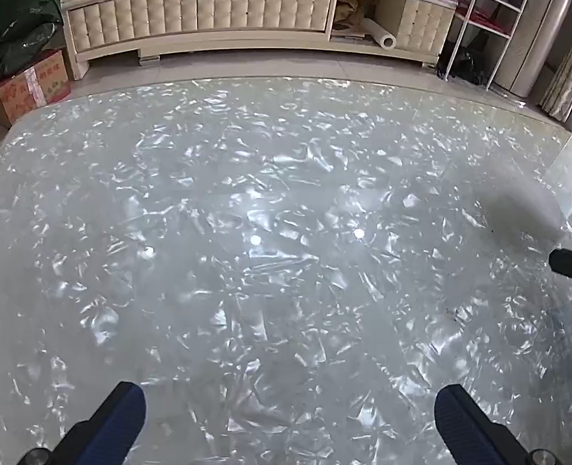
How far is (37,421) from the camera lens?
126 mm

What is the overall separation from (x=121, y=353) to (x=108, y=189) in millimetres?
128

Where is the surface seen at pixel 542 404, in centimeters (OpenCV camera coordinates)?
(16.9, 10.4, 15.5)

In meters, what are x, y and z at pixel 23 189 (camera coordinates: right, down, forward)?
(-0.220, -0.046, 0.226)

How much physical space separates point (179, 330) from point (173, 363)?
0.019 meters

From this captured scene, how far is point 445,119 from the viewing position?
0.344m

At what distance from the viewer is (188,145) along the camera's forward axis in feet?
0.867

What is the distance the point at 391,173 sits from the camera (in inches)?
10.50

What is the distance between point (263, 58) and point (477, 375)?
143.4cm

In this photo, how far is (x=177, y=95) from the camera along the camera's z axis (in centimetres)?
31.6

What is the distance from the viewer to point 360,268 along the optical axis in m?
0.206

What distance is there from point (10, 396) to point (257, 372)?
5.80 inches

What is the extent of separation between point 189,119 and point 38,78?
119.1 centimetres

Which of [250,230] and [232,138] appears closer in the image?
[250,230]

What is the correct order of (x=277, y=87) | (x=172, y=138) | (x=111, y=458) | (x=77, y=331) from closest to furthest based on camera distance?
(x=111, y=458), (x=77, y=331), (x=172, y=138), (x=277, y=87)

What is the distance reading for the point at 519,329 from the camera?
189 mm

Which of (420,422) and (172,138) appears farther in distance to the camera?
(172,138)

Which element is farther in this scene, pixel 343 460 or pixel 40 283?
pixel 40 283

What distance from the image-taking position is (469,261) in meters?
0.219

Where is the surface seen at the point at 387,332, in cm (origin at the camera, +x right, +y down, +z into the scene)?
(5.8, 5.5, 18.1)

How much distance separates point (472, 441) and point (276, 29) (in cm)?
151.1

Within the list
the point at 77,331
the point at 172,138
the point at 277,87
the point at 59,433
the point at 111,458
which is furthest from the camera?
the point at 277,87

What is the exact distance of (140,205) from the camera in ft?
0.726
